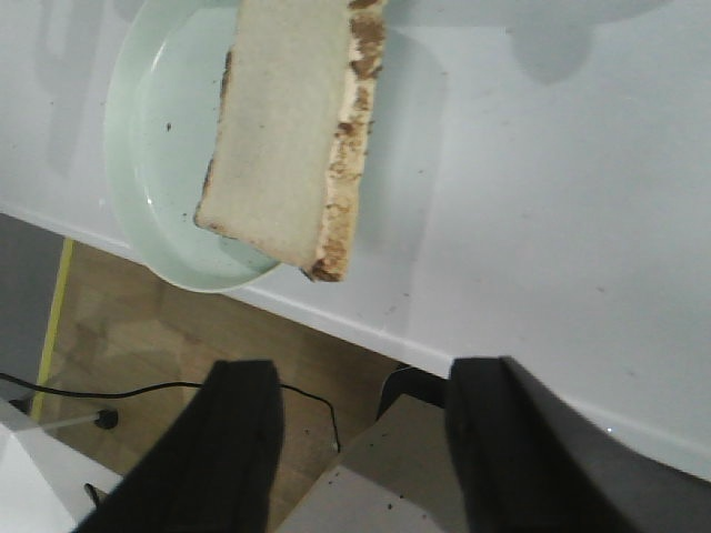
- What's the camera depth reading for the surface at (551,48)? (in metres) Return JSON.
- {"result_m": 0.218}
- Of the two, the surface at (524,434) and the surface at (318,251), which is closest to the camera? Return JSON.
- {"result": "surface at (524,434)"}
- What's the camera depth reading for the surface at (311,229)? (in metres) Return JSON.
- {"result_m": 0.216}
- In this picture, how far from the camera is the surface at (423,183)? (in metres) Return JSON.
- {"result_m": 0.242}
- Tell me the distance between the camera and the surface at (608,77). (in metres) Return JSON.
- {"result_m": 0.206}
